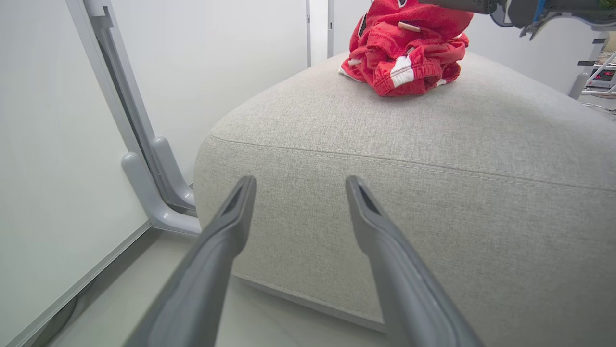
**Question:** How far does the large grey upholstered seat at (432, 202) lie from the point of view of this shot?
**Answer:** 20.9 centimetres

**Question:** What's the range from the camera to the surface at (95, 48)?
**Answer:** 38.5 centimetres

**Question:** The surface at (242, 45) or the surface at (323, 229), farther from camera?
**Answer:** The surface at (242, 45)

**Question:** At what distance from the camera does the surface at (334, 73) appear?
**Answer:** 42.7 centimetres

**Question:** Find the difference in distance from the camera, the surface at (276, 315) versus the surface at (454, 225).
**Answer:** 21.7 centimetres

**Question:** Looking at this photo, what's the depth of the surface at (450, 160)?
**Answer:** 21.1 centimetres

